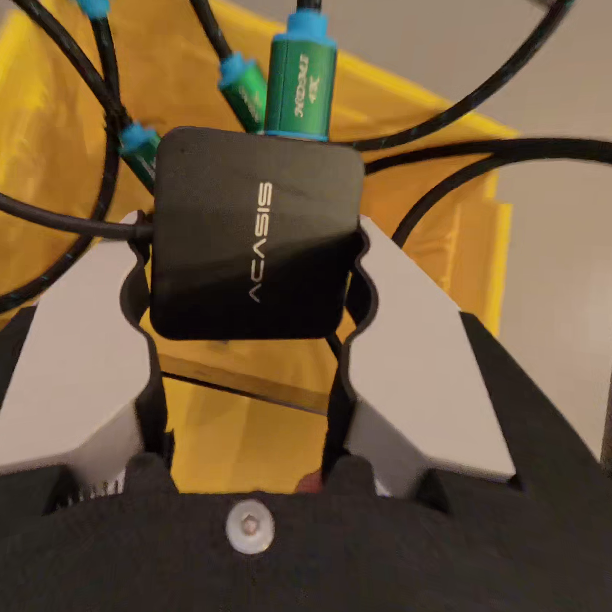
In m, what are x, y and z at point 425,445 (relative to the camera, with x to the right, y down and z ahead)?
(0.018, 0.021, 0.070)

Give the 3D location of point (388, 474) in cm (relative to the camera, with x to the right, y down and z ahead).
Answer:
(1.3, 2.8, 7.5)

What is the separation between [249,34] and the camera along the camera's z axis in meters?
0.145

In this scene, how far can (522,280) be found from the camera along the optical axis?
1.079 feet

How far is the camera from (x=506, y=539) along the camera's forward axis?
6.1 cm

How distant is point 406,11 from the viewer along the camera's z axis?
0.975 feet

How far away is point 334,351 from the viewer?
0.239 meters

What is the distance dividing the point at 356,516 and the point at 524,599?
0.019 metres

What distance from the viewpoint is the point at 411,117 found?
0.182 meters

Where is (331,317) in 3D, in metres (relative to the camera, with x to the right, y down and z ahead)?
(0.006, 0.002, 0.125)

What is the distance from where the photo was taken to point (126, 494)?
55mm

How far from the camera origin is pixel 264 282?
0.375 feet

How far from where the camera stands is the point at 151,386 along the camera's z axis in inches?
2.80
